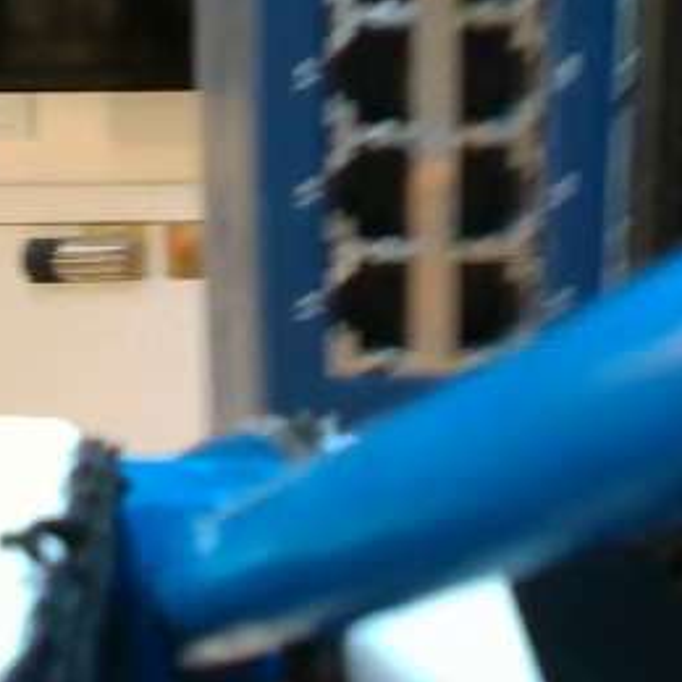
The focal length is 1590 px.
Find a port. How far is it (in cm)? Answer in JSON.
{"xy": [368, 300], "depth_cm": 20.8}
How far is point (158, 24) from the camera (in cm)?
262.5
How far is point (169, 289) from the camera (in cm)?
287.3
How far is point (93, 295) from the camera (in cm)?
286.3
